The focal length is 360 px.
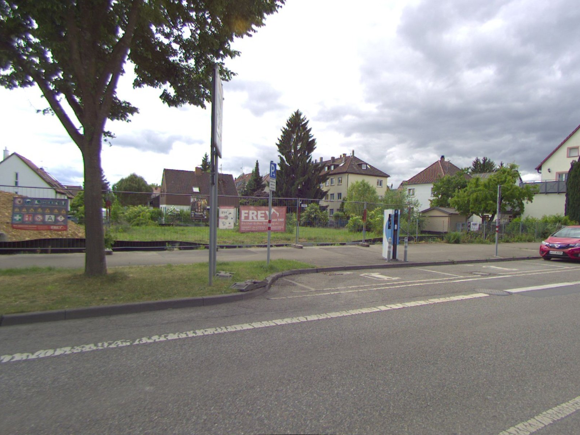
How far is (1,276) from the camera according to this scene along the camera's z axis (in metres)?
7.13

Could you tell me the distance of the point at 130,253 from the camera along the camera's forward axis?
11250mm

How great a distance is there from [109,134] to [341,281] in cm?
565

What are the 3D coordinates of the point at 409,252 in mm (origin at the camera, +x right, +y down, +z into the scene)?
(4725, 1336, 13981)

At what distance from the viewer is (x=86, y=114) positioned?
22.0 feet

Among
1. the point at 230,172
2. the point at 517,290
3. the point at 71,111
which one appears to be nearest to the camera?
the point at 71,111

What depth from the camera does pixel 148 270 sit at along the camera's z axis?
314 inches

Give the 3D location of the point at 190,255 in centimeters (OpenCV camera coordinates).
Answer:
(-315, 114, 1132)

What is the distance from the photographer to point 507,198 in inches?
1229

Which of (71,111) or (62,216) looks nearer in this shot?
(71,111)

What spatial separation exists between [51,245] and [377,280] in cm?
979

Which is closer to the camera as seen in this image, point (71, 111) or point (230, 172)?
point (71, 111)

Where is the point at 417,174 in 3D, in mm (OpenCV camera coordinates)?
(19556, -6340, 54549)

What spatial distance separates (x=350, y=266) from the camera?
424 inches

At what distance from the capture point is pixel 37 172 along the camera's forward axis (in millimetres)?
54372

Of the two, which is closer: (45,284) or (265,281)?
(45,284)

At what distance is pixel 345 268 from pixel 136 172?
217ft

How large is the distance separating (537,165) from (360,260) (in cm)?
3680

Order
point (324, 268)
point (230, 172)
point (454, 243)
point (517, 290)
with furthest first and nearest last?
point (230, 172)
point (454, 243)
point (324, 268)
point (517, 290)

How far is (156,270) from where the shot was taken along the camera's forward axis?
809cm

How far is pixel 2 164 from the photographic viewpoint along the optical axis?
52.7m

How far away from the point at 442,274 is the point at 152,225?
2761 centimetres

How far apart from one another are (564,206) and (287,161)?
44.2 metres
